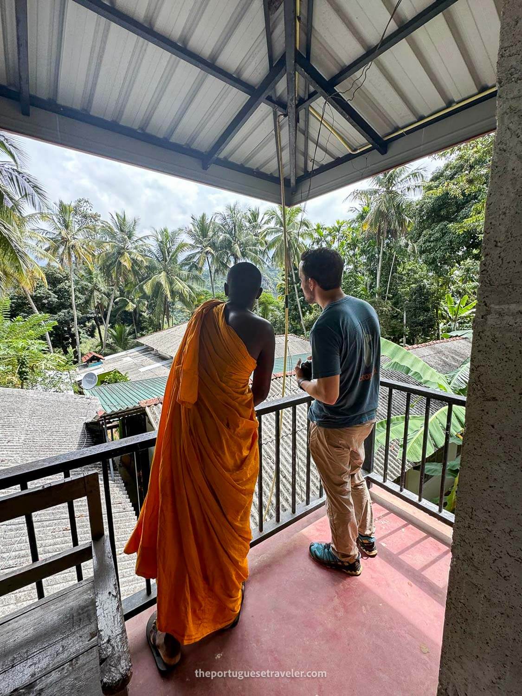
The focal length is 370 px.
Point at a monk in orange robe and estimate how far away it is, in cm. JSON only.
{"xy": [205, 471], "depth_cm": 147.6}
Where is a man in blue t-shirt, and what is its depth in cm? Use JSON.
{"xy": [339, 407], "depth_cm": 173.6}
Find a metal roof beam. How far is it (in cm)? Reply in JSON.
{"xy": [403, 147], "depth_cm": 212.6}
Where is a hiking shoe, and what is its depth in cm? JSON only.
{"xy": [332, 559], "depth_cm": 188.7}
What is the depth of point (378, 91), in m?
1.925
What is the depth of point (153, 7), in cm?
152.8
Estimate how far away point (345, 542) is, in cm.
182.5
